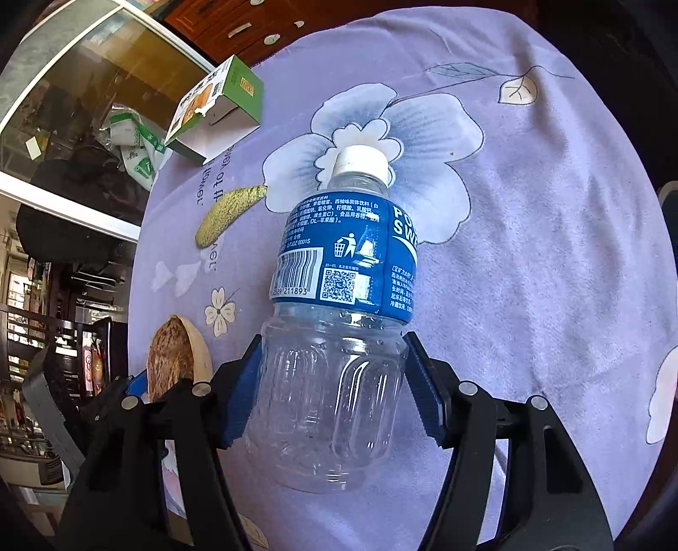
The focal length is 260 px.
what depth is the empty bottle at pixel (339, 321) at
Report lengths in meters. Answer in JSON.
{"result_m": 0.092}
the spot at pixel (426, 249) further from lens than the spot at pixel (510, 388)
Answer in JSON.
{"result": true}
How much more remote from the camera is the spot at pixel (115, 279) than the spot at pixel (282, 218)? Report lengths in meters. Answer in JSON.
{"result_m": 1.284}
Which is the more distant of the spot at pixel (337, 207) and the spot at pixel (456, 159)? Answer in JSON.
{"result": "spot at pixel (456, 159)"}
